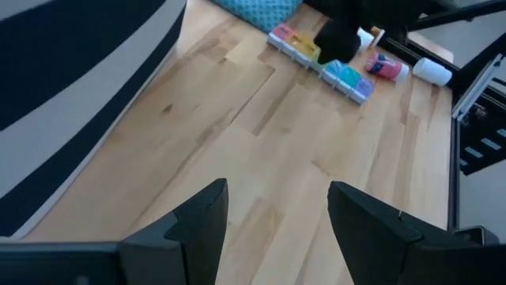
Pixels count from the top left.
1. Tell me which way, left or right, the TCP should go for the rainbow pill organizer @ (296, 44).
right
2. Based on the hand-eye camera, up or down to aim at the rainbow pill organizer?
up
